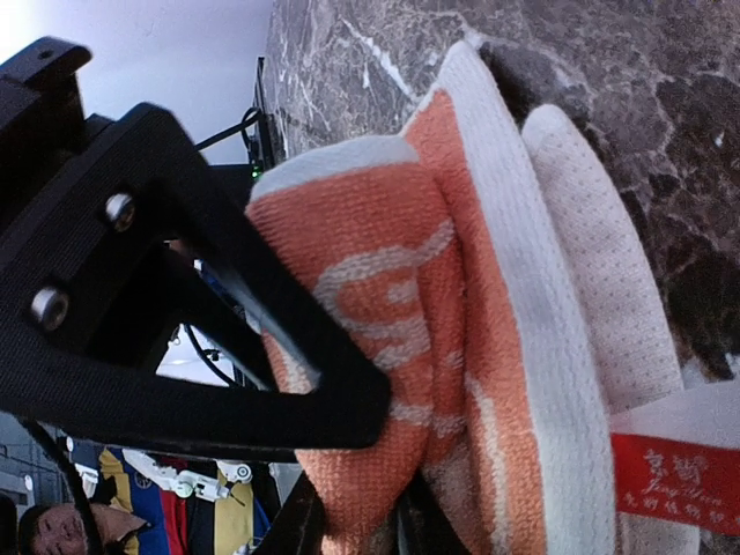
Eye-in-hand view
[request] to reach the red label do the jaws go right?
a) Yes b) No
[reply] a
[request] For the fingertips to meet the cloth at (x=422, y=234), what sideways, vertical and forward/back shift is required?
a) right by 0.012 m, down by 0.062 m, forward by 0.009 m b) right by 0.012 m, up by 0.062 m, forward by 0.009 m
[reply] b
